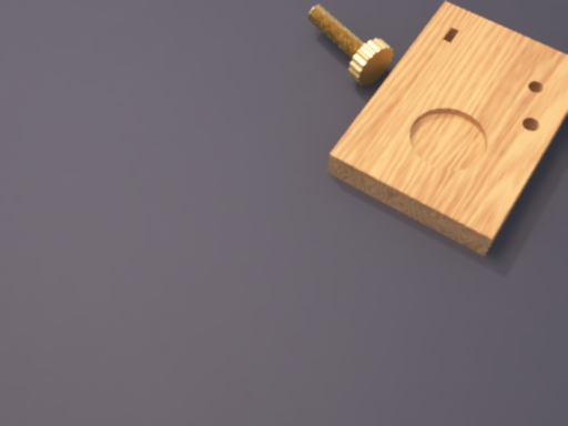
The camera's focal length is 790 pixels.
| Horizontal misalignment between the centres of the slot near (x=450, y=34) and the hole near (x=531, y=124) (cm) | 7.9 |
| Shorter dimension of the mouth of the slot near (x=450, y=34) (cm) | 0.6 |
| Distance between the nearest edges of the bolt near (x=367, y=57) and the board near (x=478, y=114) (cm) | 0.7 |
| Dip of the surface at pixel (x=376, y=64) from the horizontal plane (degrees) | 90 |
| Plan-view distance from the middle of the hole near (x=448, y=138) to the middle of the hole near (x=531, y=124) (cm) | 5.0 |
